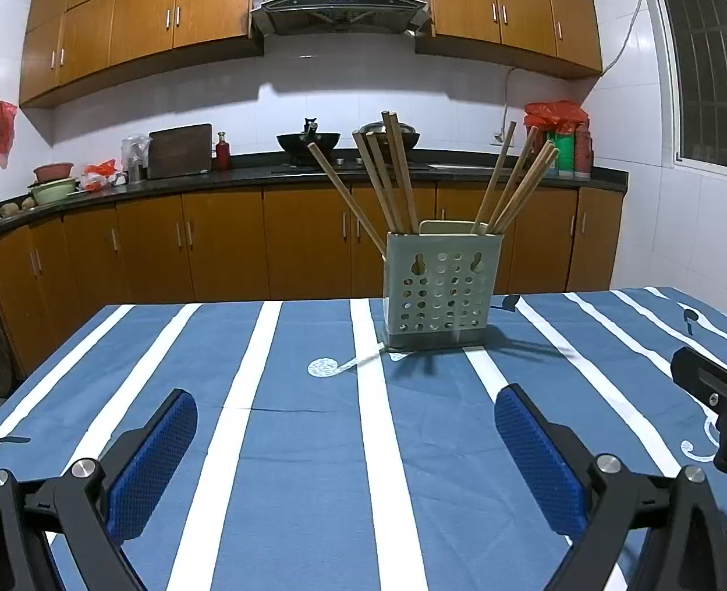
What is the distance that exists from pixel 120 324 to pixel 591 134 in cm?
247.7

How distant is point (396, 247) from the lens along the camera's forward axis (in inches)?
14.48

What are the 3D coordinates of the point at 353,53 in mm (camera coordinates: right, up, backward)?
(-44, 1374, -1712)

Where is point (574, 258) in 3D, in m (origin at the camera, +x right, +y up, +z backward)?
(1.136, 0.192, -1.691)

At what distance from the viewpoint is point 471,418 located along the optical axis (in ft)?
1.01

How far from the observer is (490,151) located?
1.99m

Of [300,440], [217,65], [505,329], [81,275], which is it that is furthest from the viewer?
[217,65]

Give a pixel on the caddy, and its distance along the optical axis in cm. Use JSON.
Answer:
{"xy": [442, 297], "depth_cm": 40.1}

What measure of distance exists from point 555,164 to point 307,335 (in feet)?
6.45

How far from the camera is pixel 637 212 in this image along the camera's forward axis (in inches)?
58.98

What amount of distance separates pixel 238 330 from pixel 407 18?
1.82m

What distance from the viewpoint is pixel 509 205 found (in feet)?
1.17

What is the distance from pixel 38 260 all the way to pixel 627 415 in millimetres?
2018

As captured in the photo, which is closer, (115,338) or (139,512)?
(139,512)

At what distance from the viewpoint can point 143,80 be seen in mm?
1606

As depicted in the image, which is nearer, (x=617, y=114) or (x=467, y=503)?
(x=467, y=503)

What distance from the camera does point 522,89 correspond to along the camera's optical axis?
184.6 cm

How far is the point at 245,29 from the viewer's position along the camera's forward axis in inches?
51.20
